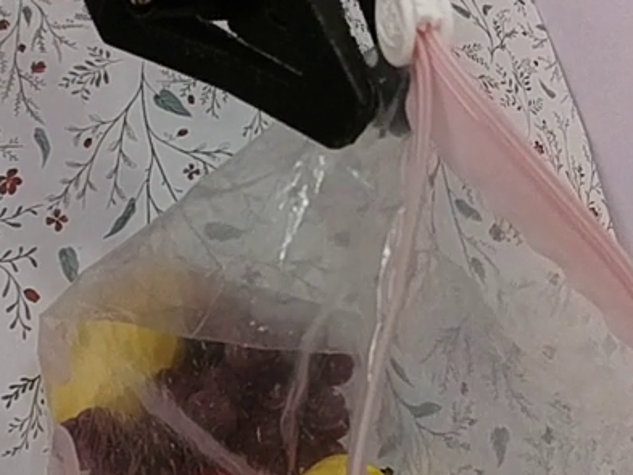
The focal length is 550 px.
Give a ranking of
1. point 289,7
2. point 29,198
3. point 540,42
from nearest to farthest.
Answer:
point 289,7 < point 29,198 < point 540,42

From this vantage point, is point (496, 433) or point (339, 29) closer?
point (339, 29)

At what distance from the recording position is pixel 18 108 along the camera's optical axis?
35.7 centimetres

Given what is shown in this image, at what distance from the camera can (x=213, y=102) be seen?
415 mm

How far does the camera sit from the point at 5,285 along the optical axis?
0.32 meters

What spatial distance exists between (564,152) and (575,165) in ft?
0.06

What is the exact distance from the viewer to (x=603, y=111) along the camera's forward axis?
0.55 metres

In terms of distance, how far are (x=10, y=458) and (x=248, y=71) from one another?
0.30 metres

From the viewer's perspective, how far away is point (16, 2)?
1.257 ft

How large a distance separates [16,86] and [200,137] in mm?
150

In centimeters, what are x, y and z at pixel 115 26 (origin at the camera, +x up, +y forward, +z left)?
(5.1, 12.1, 4.9)

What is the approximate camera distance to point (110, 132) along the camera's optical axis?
14.83 inches

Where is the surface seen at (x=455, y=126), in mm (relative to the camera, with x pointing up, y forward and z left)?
(23, 107, -28)

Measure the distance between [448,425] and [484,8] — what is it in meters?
0.46

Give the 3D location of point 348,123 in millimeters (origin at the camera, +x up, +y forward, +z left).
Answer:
(22, 103, -6)

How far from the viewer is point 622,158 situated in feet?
1.73

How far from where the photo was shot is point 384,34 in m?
0.11

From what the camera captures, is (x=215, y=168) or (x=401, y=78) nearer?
(x=401, y=78)

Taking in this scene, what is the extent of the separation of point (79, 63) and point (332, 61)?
35.9cm

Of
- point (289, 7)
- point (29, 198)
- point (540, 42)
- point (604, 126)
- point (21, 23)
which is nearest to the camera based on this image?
point (289, 7)

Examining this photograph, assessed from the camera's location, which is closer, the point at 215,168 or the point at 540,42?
the point at 215,168

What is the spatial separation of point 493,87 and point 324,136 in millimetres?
484

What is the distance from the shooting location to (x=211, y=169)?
1.301 feet
